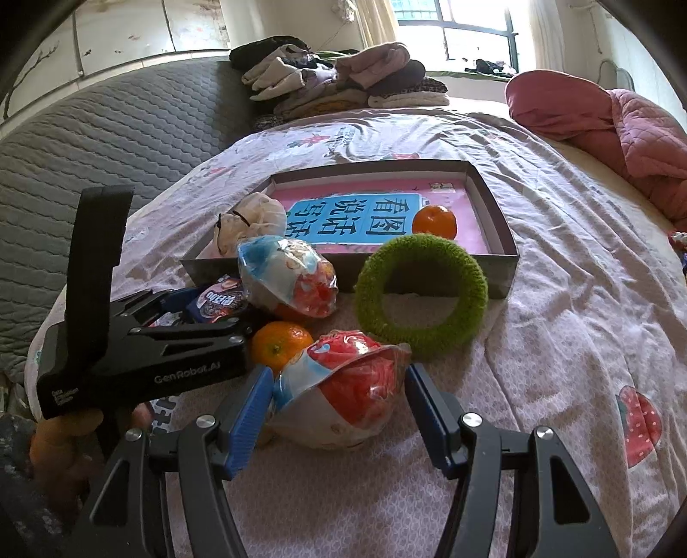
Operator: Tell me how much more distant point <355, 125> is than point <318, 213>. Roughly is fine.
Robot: ~32 cm
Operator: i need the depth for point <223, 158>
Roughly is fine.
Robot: ~68 cm
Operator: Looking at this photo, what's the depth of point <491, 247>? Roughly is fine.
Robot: ~19 cm
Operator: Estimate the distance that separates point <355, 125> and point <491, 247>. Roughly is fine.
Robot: ~62 cm
